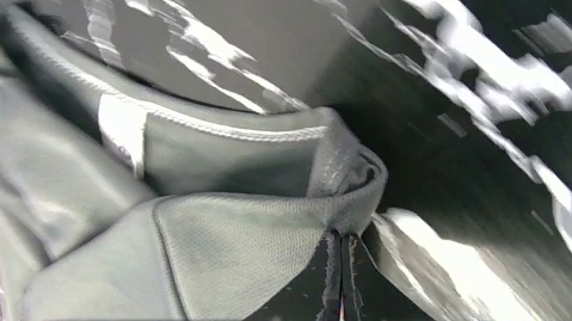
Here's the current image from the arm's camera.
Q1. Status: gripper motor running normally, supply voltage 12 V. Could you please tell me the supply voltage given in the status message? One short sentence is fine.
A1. The supply voltage is 12 V.

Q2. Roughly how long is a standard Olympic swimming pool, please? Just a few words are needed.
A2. About 50 metres

Q3. Work out how far left or right the small white tag near (121, 136) is from the claw.
A3. left 9.0 cm

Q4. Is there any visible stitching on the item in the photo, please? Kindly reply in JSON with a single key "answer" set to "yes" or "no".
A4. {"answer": "yes"}

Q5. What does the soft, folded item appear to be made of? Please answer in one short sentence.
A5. It appears to be made of knitted fabric.

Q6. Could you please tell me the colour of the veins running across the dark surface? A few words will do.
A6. White or pale grey

Q7. how far forward must the claw go to be level with the small white tag near (121, 136)
A7. ~5.7 cm

